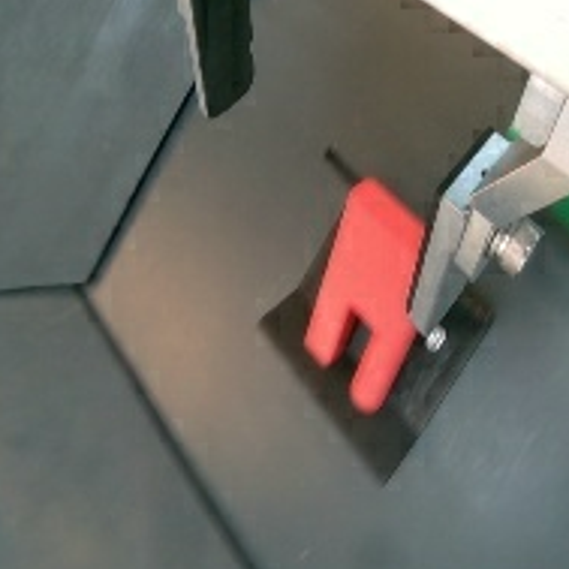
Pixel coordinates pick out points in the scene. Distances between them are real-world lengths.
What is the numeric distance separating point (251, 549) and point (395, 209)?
0.231 meters

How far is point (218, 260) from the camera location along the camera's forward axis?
400 millimetres

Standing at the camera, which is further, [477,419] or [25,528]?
[25,528]

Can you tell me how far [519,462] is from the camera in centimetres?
29.6

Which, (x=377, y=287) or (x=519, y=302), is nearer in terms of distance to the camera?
(x=377, y=287)

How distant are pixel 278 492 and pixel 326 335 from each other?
10.9 cm

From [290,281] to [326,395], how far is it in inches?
3.25

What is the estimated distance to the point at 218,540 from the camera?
0.365 metres

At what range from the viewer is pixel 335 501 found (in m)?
0.344

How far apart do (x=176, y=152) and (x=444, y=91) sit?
233mm

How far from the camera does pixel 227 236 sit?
39.8cm

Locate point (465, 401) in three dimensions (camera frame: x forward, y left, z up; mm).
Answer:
(312, -121, -59)

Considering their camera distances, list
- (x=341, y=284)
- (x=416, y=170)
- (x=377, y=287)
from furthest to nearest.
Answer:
(x=416, y=170) → (x=341, y=284) → (x=377, y=287)

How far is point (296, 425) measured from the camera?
360mm

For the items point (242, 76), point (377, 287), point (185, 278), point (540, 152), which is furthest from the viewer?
point (185, 278)

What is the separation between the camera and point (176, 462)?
15.38 inches

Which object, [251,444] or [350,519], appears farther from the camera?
[251,444]

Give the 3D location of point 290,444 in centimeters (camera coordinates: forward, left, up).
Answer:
(36.1, -0.5, -9.2)

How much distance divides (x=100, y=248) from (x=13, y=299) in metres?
0.090

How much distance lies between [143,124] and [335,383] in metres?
0.245

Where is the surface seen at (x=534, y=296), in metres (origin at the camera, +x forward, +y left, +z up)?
(0.299, -0.162, -0.006)

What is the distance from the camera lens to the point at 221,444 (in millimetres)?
386

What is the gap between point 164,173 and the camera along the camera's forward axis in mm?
430
